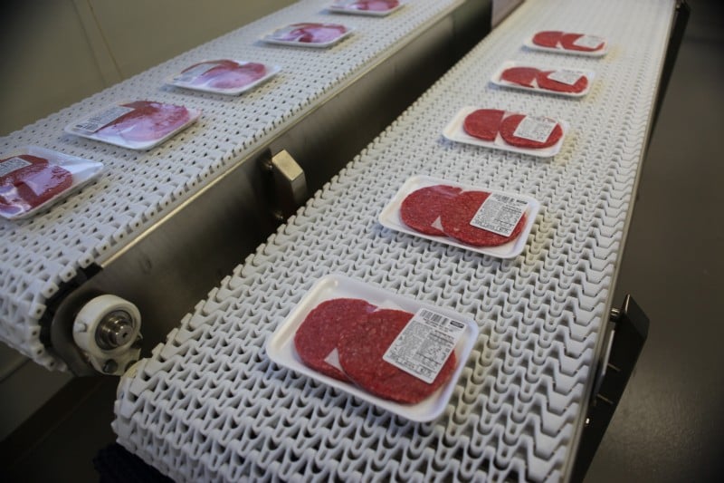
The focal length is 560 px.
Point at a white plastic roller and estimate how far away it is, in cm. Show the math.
Pixel: (109, 333)
Opposite edges: (102, 295), (116, 374)
Apparent size = sqrt((116 - 102)^2 + (374 - 295)^2) = 80 px
Actual size ≈ 8.7 cm
Depth = focal length * actual size / apparent size = 560 * 8.7 / 80 = 60.9 cm
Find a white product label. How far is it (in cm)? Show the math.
Pixel: (424, 344)
Opposite edges: (398, 367), (455, 320)
Apparent size = sqrt((455 - 398)^2 + (367 - 320)^2) = 74 px
Actual size ≈ 7.7 cm
Depth = focal length * actual size / apparent size = 560 * 7.7 / 74 = 58.3 cm
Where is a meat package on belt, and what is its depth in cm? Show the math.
Pixel: (363, 349)
Opposite edges: (305, 318), (437, 389)
Apparent size = sqrt((437 - 305)^2 + (389 - 318)^2) = 150 px
Actual size ≈ 15.8 cm
Depth = focal length * actual size / apparent size = 560 * 15.8 / 150 = 59.0 cm
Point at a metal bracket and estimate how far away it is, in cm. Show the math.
Pixel: (611, 379)
Opposite edges: (576, 480), (634, 301)
Apparent size = sqrt((634 - 576)^2 + (480 - 301)^2) = 188 px
Actual size ≈ 21.2 cm
Depth = focal length * actual size / apparent size = 560 * 21.2 / 188 = 63.1 cm
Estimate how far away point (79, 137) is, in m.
0.891
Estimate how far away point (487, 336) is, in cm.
60.8
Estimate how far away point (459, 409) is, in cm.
54.5
